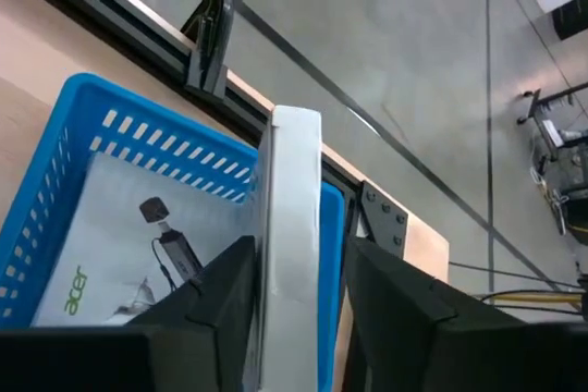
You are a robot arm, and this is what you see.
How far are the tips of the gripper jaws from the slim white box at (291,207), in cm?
1.8 centimeters
